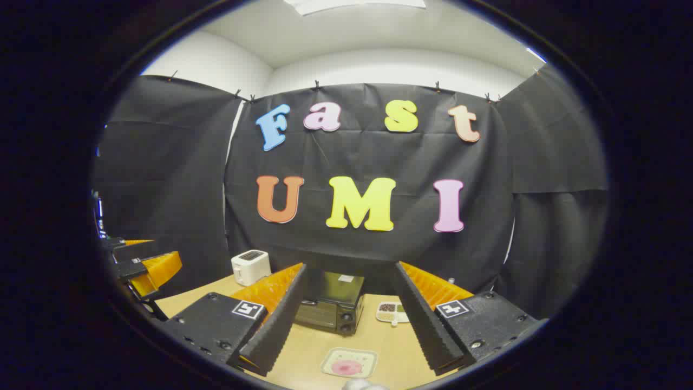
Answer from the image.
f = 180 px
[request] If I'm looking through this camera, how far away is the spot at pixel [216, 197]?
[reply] About 803 millimeters.
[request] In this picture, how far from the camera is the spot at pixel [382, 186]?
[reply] About 899 millimeters.
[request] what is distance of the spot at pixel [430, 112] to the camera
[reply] About 890 millimeters.
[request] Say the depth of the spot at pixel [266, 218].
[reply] About 929 millimeters.
